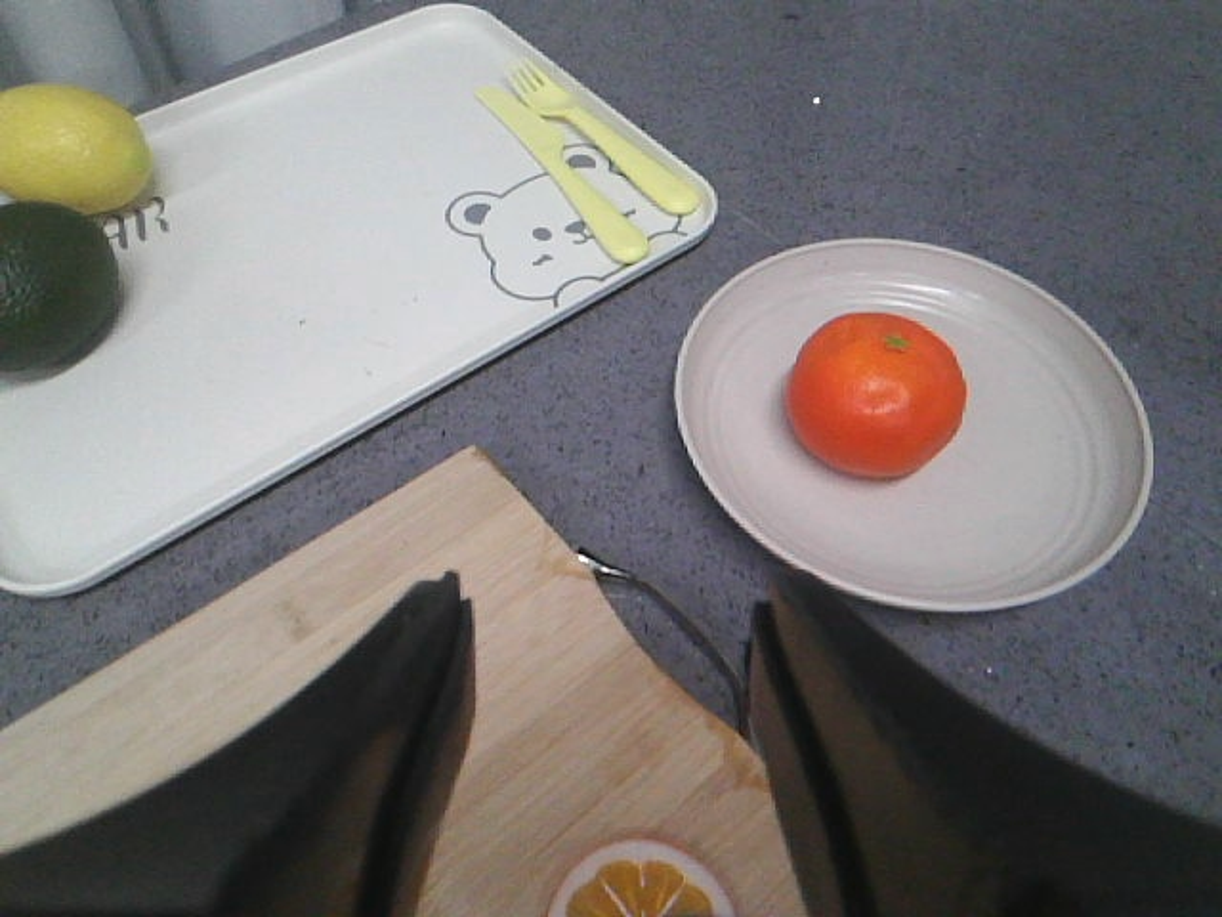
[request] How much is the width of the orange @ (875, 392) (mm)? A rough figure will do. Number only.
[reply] 72
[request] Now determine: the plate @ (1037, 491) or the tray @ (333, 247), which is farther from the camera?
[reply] tray
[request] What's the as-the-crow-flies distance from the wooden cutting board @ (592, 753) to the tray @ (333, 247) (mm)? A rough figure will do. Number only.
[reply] 294
